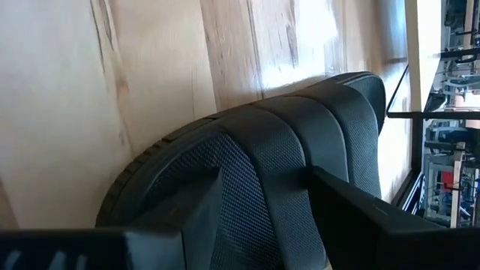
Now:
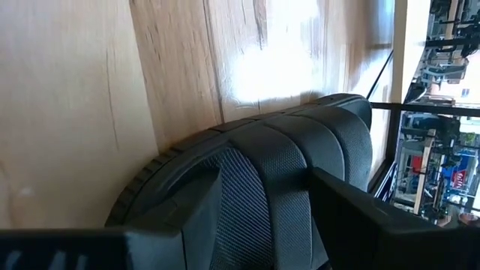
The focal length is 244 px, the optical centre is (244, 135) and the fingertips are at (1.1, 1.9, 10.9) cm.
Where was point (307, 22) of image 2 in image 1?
[329, 43]
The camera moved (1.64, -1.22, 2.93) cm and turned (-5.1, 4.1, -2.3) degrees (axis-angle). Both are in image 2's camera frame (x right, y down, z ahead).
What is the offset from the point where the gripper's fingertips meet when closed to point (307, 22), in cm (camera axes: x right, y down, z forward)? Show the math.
In image 1: (329, 43)
Lens distortion: small
Without the rotation = (329, 43) rotated by (5.1, -4.1, 2.3) degrees = (317, 23)
Shift in x = 317 - 307 = 10 px
Pixels from centre = 317 - 244 = 73 px
Depth = (focal length * move right - pixels from centre * move ahead) / shift = (244 * 1.64 - 73 * 2.93) / 10 = (400.16 - 213.89) / 10 = 186.27 / 10 = 18.6 cm
Right of the camera = (x - centre x) * depth / focal length = (307 - 244) * 18.6 / 244 = 4.8 cm
Down from the camera = (y - centre y) * depth / focal length = (22 - 135) * 18.6 / 244 = -8.6 cm
From the fingertips = (right, down, depth) - fingertips = (4.8, -8.6, 18.6) - (1.1, 1.9, 10.9) = (3.7, -10.5, 7.7) cm
Between the fingers? no
